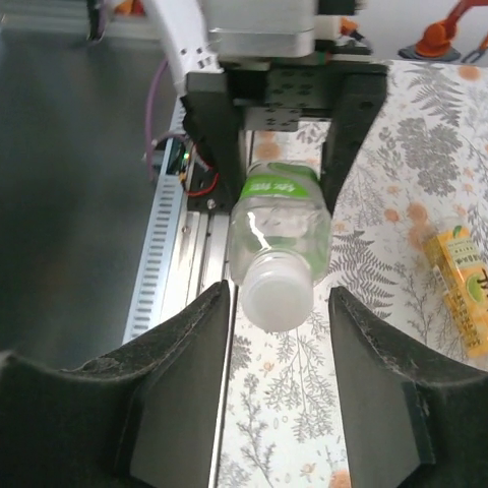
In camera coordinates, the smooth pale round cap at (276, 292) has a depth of 17.4 cm.
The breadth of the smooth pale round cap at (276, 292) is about 3.2 cm.
